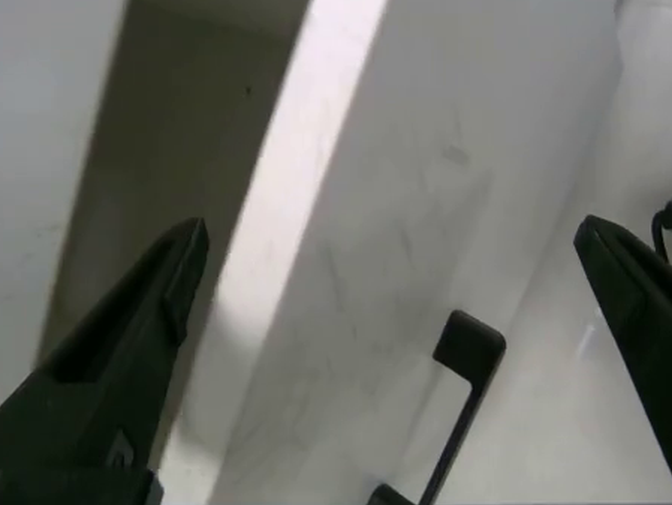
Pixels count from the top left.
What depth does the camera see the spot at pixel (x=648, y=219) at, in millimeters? The depth is 485 mm.
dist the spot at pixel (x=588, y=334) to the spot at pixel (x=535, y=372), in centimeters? Roughly 7.1 cm.
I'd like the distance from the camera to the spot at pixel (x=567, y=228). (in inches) 21.4 in, roughly.
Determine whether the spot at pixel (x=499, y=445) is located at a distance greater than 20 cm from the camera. yes
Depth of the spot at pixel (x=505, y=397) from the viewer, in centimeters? It's about 55.2 cm away.
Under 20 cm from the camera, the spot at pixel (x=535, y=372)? no
